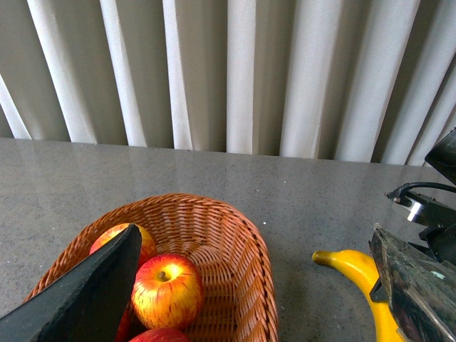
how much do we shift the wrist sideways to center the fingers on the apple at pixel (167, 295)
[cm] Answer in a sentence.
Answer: Laterally, the apple at pixel (167, 295) lies away from the gripper tips by 6.4 centimetres left.
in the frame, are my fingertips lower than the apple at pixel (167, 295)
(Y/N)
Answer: N.
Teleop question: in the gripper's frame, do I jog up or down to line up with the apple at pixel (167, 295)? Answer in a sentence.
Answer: For pointing at the apple at pixel (167, 295), the required vertical shift in the gripper frame is down.
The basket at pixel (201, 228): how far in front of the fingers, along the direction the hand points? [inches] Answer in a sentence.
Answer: Along where the gripper points, the separation between its tips and the basket at pixel (201, 228) is 9.3 inches.
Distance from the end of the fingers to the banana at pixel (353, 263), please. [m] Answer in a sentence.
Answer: The banana at pixel (353, 263) lies roughly 0.292 metres from the fingertips.
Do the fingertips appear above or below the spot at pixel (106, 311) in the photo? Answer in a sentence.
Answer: The fingertips appear above the spot at pixel (106, 311) in the photo.
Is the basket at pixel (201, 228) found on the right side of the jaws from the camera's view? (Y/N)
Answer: N
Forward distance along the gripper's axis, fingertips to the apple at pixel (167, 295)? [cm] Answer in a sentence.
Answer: Measured along the approach axis, the fingertips are short of the apple at pixel (167, 295) by 9.1 centimetres.
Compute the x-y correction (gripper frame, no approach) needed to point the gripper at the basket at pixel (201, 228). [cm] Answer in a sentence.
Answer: To center the basket at pixel (201, 228) on the tool axis, the gripper moves 4.5 centimetres left and 20.0 centimetres down.
